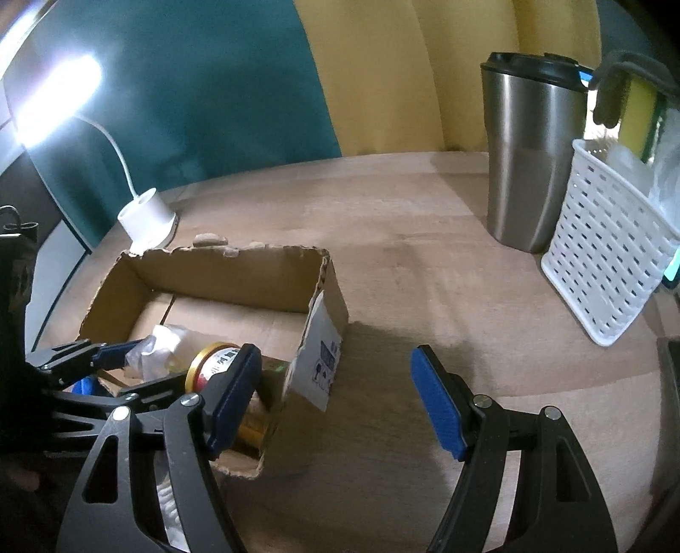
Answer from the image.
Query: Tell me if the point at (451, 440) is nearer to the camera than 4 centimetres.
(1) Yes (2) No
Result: 2
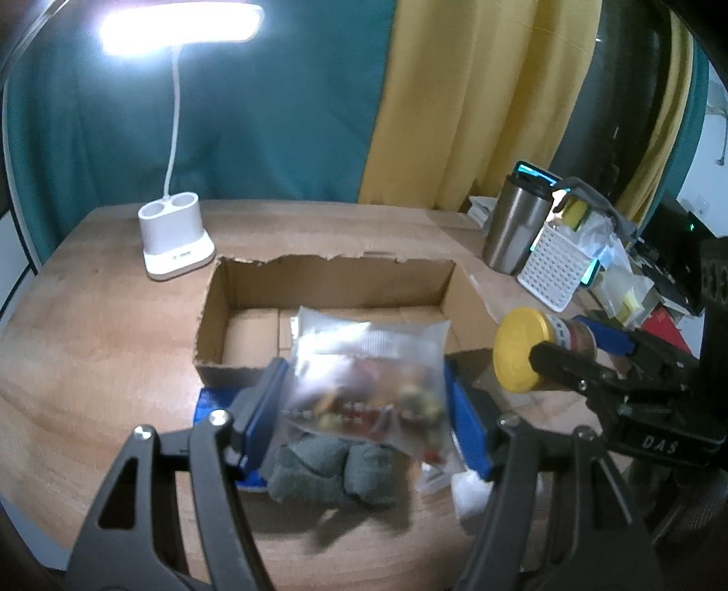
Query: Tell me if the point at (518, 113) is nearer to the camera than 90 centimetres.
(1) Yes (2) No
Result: 1
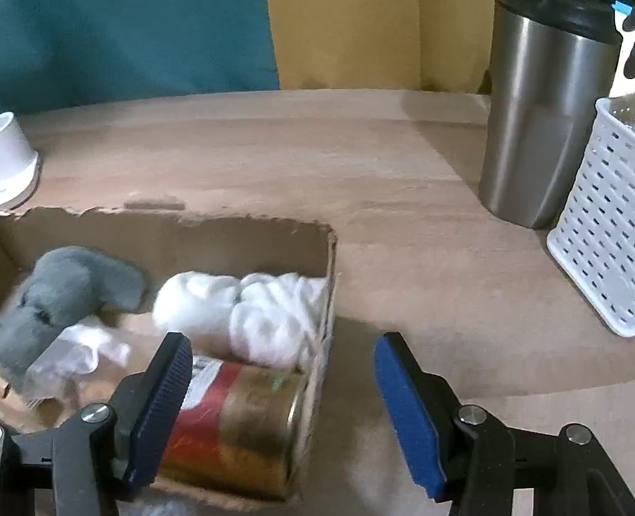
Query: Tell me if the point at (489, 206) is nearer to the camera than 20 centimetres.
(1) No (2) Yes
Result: 1
